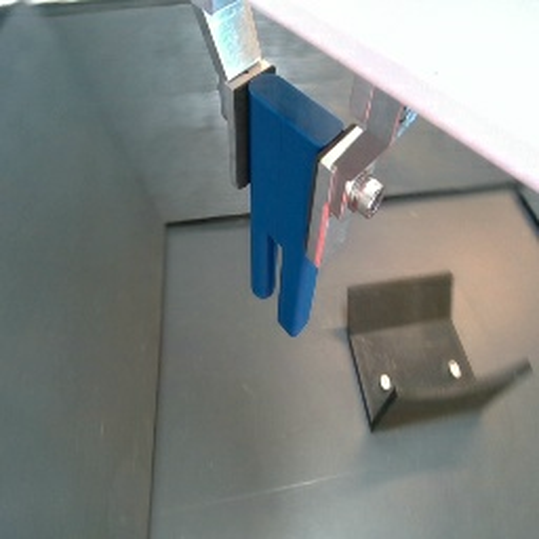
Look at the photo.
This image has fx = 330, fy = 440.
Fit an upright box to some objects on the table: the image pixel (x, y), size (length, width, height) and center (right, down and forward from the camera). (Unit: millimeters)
1. black metal bracket: [411, 363], [120, 107, 69], [150, 54, 329] mm

